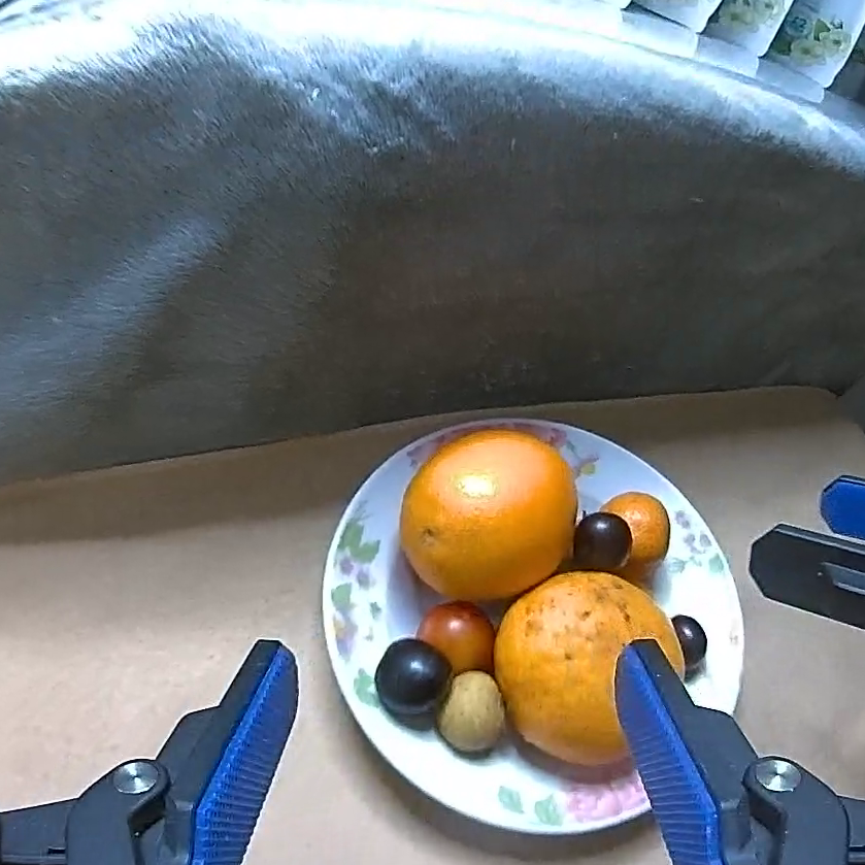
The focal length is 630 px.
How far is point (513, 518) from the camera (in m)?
0.219
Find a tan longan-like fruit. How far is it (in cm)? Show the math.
Pixel: (471, 710)
Edge pixels: (443, 702), (507, 727)
Size in pixels = sqrt((507 - 443)**2 + (727 - 702)**2) = 69 px
Actual size ~ 2.4 cm
Distance from the camera = focal length * actual size / size in pixels = 630 * 2.4 / 69 = 21.9 cm
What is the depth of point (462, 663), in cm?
22.8
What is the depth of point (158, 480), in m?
0.258
